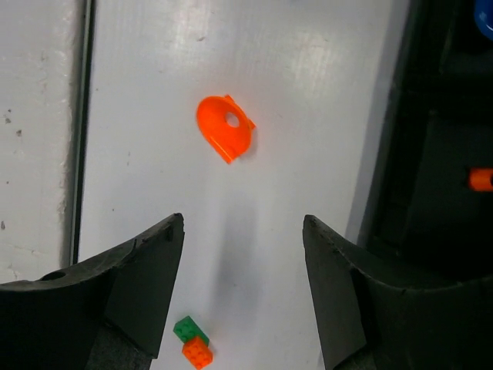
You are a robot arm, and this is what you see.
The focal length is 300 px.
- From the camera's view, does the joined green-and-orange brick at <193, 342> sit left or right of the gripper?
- Left
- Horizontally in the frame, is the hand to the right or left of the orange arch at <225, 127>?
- Right
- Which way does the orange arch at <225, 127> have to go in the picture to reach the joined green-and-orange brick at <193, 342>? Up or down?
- Down
